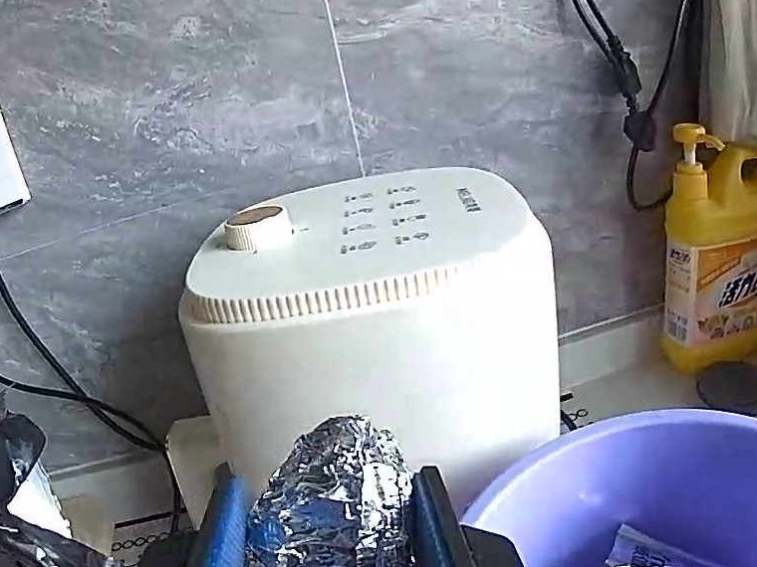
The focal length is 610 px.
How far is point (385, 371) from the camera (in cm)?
27.3
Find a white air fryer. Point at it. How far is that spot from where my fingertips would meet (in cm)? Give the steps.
Where the fingertips would meet: at (327, 496), depth ≈ 12.9 cm
White air fryer: at (398, 298), depth ≈ 26.2 cm
Ahead = object depth - fingertip depth = 26.2 - 12.9 = 13.3 cm
Right of the fingertips ≈ 3.2 cm
Down from the fingertips ≈ -4.9 cm
Distance = sqrt(ahead^2 + right^2 + down^2) = sqrt(13.3^2 + 3.2^2 + (-4.9)^2) = 14.5 cm
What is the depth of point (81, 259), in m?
0.463
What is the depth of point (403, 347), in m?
0.267
